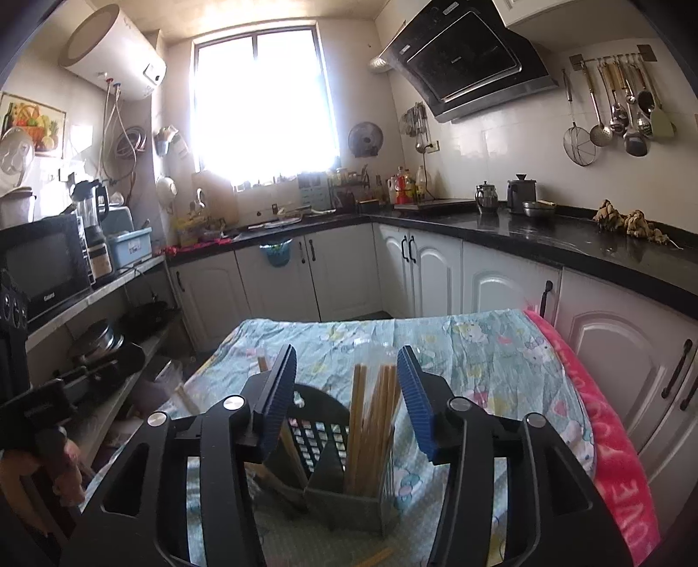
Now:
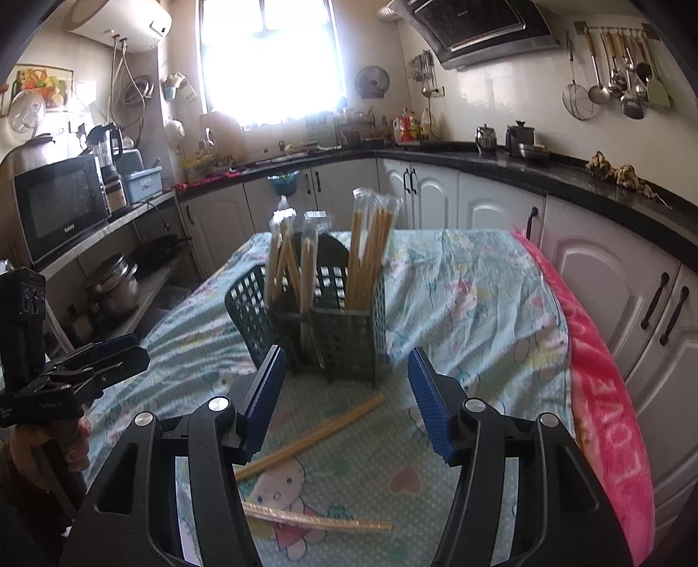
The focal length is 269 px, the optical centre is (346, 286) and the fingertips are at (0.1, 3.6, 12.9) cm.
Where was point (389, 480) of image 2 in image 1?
out of view
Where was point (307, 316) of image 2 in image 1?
[303, 495]
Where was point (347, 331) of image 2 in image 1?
[350, 507]
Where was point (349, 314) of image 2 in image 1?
[353, 499]
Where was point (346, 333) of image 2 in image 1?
[349, 508]
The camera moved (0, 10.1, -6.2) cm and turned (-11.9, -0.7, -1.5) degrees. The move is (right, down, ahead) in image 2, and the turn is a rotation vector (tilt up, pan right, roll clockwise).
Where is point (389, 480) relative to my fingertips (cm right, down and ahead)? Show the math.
In image 1: out of view, so can't triangulate
Depth by eye ≈ 19.3 cm
Right of the camera ≈ 3.8 cm
Down from the camera ≈ 17.4 cm
From the fingertips = (right, down, depth) - fingertips = (3.8, 17.4, 19.3) - (0.1, 3.6, 12.9) = (3.7, 13.8, 6.4) cm
Between the fingers? no
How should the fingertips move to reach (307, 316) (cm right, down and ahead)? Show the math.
In image 1: (303, 495)
Lens distortion: too large to triangulate
Depth by eye ≈ 26.5 cm
Right of the camera = (x - centre x) × depth / focal length = (307 - 346) × 26.5 / 269 = -3.8 cm
Down from the camera = (y - centre y) × depth / focal length = (316 - 286) × 26.5 / 269 = 3.0 cm
From the fingertips = (right, down, depth) - fingertips = (-3.8, 3.0, 26.5) - (0.1, 3.6, 12.9) = (-3.9, -0.6, 13.6) cm
Between the fingers? no
